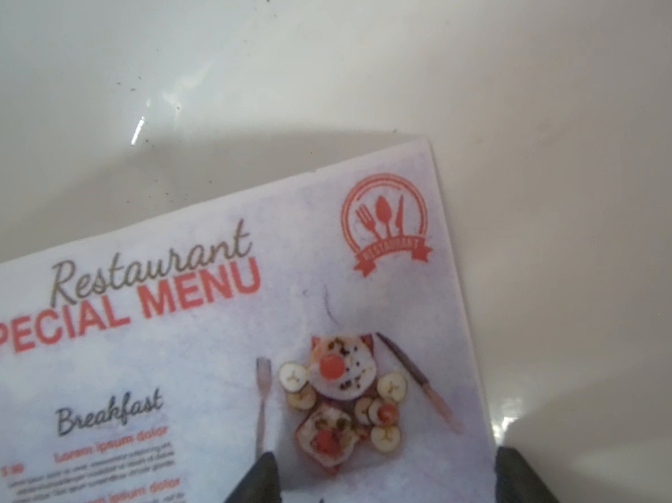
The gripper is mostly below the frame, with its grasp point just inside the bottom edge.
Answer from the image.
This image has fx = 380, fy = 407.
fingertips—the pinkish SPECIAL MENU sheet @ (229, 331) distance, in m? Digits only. 0.053
